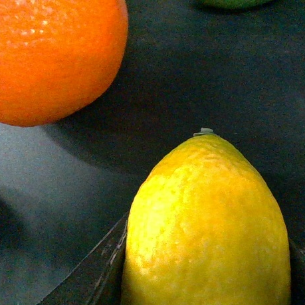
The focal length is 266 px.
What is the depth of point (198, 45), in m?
0.146
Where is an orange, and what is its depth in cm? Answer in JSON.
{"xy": [40, 53], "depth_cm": 8.7}
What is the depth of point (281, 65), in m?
0.139
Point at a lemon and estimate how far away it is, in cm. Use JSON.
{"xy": [205, 233], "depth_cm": 6.5}
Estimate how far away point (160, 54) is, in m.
0.147
